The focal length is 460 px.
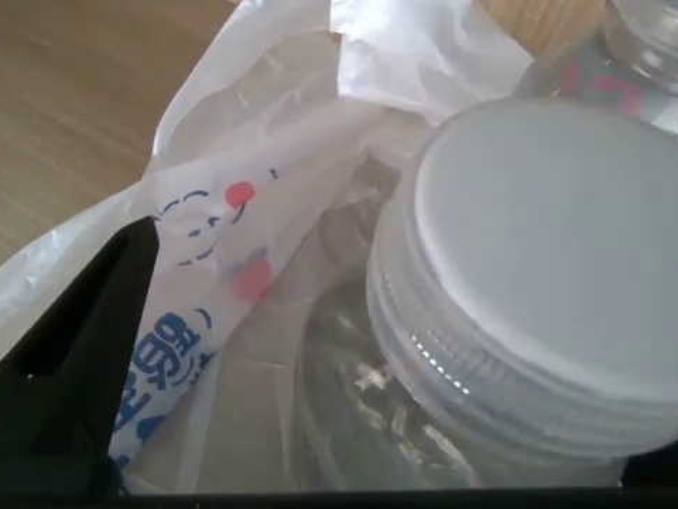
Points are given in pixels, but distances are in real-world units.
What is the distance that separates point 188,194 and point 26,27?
0.30 m

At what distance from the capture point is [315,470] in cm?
20.4

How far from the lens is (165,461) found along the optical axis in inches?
7.83

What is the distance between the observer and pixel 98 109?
31.3cm

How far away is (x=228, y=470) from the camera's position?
0.20m

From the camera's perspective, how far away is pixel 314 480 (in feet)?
0.66

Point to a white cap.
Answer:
(557, 269)

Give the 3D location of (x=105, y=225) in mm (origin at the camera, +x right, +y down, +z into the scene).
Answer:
(-91, -11, 171)

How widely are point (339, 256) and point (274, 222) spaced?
4.2 cm

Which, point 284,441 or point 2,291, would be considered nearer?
point 2,291

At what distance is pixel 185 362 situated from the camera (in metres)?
0.21

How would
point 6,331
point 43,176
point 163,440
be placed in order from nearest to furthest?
1. point 6,331
2. point 163,440
3. point 43,176

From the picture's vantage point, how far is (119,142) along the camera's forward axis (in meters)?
0.30

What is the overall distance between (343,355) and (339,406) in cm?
2.4

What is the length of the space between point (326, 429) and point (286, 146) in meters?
0.13

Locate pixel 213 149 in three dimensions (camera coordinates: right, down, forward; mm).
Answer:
(-57, -48, 203)

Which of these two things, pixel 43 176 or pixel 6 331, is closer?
pixel 6 331

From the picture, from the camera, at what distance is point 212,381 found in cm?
21.8
